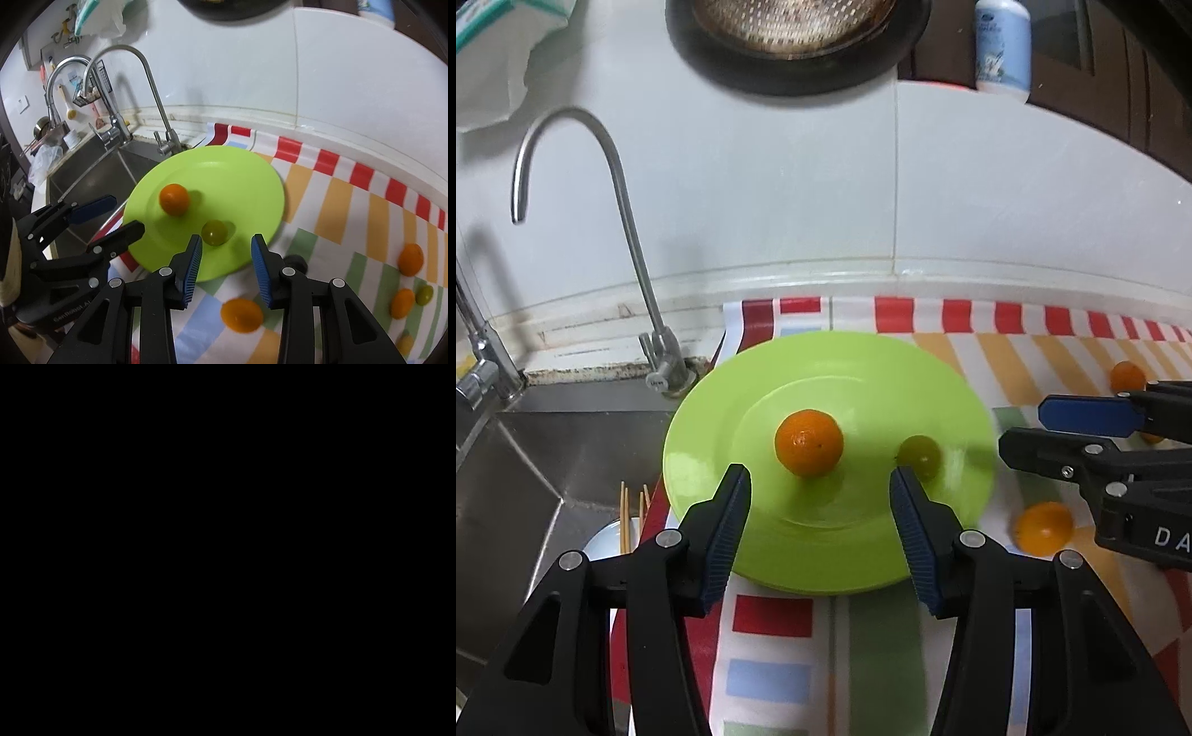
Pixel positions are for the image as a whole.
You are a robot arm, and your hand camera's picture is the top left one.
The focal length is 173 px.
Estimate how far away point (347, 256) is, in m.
0.15
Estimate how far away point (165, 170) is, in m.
0.28
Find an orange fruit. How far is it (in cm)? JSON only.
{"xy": [241, 314], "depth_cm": 11.4}
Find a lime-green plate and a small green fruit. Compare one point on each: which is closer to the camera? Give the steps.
Lime-green plate: at (246, 179), depth ~ 23.9 cm
Small green fruit: at (214, 233), depth ~ 17.6 cm
Compare the depths: 17.6 < 23.9
Answer: small green fruit
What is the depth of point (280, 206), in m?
0.19
